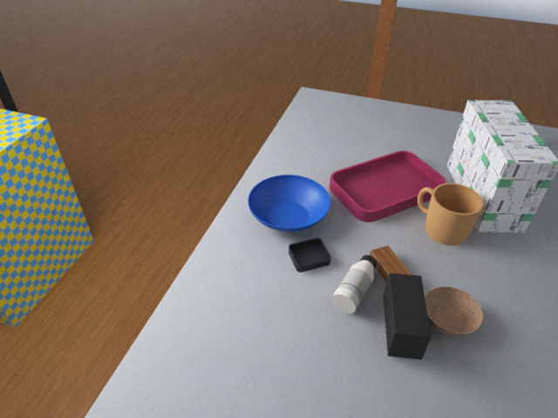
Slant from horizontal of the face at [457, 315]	0 degrees
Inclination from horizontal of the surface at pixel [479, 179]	90 degrees
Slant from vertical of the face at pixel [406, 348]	0 degrees
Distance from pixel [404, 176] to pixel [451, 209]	0.153 meters
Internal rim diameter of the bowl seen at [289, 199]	0.165 meters
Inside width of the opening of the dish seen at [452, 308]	0.091 meters
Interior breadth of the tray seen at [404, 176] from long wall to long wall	0.141 meters
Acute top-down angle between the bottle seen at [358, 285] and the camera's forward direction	31 degrees
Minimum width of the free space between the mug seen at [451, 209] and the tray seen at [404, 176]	0.018 meters
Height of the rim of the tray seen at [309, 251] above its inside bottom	0.014 meters
